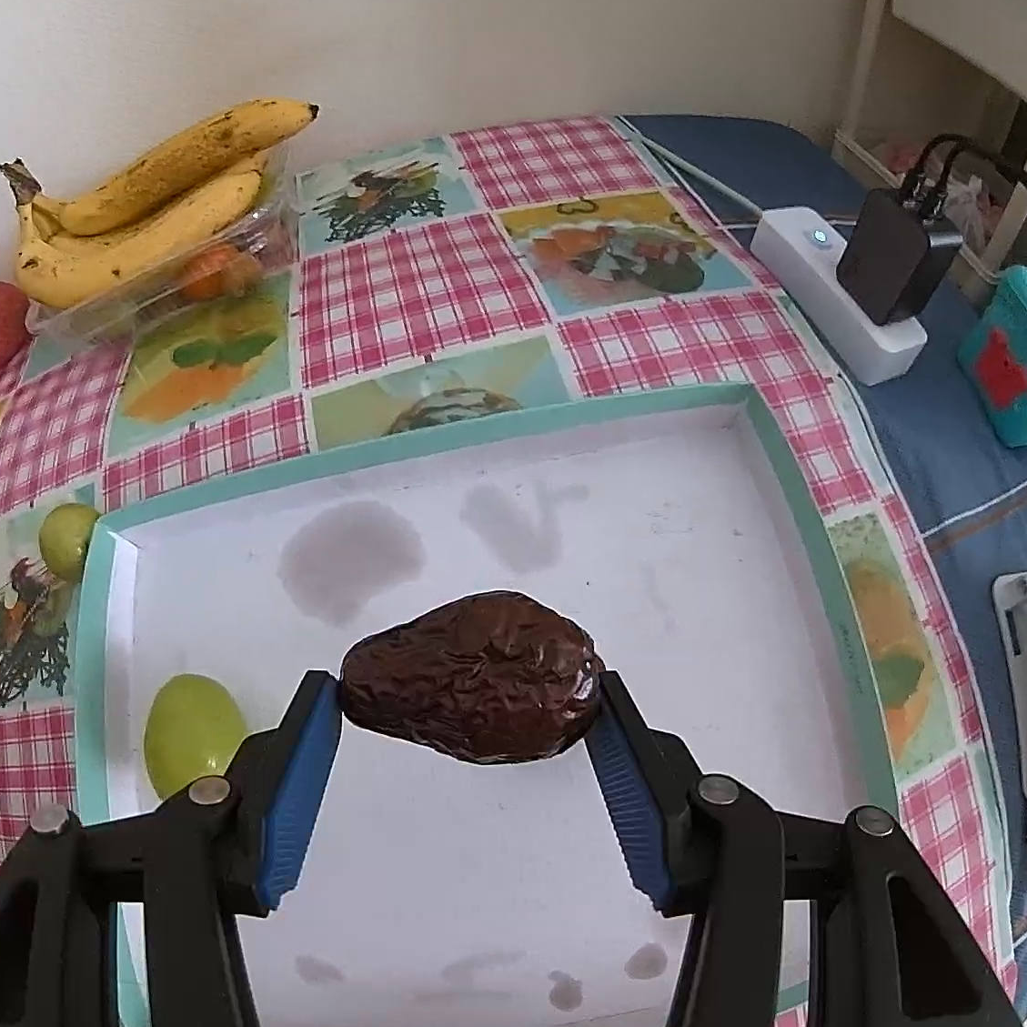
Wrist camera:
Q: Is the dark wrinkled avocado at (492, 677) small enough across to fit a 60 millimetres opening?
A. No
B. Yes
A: B.
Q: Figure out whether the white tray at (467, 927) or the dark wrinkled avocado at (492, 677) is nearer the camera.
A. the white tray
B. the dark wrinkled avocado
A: B.
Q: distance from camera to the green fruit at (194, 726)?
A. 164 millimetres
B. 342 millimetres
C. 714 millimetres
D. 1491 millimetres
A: A.
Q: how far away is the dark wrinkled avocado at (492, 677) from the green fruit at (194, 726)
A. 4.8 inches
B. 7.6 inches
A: A.
